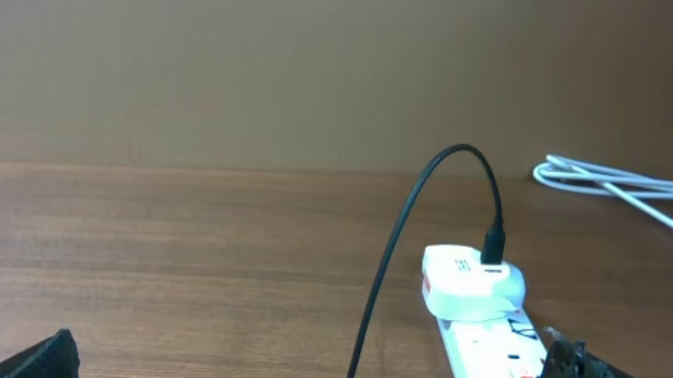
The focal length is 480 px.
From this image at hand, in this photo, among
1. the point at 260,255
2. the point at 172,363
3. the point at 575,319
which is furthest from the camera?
the point at 260,255

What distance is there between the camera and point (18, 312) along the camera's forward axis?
0.361 metres

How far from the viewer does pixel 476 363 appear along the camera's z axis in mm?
317

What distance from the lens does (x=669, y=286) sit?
17.93 inches

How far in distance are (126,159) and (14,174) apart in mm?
135

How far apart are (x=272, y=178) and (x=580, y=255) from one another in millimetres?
358

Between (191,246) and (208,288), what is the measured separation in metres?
0.069

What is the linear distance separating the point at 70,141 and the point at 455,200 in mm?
498

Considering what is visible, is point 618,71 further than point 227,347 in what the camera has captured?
Yes

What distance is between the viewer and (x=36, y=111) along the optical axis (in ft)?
1.932

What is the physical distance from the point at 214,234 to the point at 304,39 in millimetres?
256

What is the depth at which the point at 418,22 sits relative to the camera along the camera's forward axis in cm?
57.1

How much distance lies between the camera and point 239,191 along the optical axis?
57.4 centimetres

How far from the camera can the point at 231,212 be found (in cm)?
52.7

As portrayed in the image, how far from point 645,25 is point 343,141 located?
387 mm

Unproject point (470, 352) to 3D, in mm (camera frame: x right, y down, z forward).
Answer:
(89, 109, 326)

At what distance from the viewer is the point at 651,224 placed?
22.26 inches

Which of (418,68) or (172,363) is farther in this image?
(418,68)

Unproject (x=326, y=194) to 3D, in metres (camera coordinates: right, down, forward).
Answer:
(-0.012, 0.007, 0.581)

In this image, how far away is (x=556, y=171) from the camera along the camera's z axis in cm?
64.5

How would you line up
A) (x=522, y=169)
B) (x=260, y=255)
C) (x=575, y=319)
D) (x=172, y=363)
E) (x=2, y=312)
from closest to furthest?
(x=172, y=363) < (x=2, y=312) < (x=575, y=319) < (x=260, y=255) < (x=522, y=169)

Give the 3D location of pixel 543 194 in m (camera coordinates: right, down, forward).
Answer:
(0.260, 0.007, 0.619)

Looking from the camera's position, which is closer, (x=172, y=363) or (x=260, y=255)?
(x=172, y=363)
